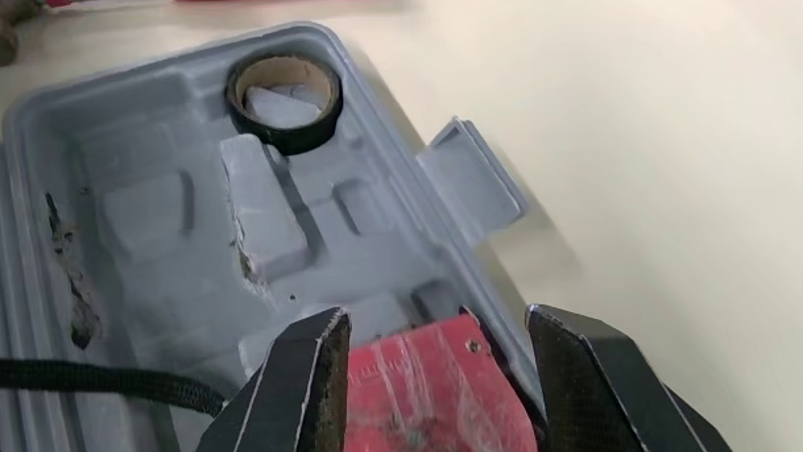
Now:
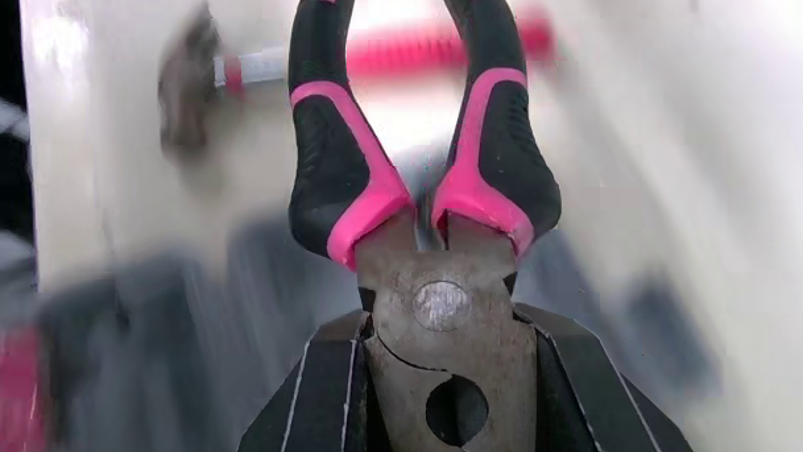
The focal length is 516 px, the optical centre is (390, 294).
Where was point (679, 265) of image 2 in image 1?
[491, 128]
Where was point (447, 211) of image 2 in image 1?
moved
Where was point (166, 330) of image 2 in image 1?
out of view
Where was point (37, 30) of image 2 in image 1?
out of view
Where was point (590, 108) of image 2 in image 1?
[409, 11]
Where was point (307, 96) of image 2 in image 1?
moved
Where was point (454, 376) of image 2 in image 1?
moved
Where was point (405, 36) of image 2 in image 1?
out of view
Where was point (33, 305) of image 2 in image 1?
out of view
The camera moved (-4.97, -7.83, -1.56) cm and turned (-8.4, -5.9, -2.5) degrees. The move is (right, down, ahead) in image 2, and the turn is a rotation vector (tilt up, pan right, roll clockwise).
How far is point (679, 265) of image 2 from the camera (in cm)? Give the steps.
Same point in image 1: (491, 128)
Lens distortion: small
Corrected for the turn = (491, 128) rotated by (8.4, 5.9, 2.5) degrees = (565, 40)
Shift in y = 40 - 265 = -225 px
Pixels from centre = 40 - 294 = -254 px
Depth = (focal length × move down - pixels from centre × move ahead) / shift = (516 × (-7.83) - (-254) × (-1.56)) / (-225) = (-4040.28 - 396.24) / (-225) = -4436.52 / (-225) = 19.7 cm
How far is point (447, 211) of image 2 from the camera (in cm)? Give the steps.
Same point in image 1: it moved, so can't triangulate
Estimated depth ≈ 8.9 cm
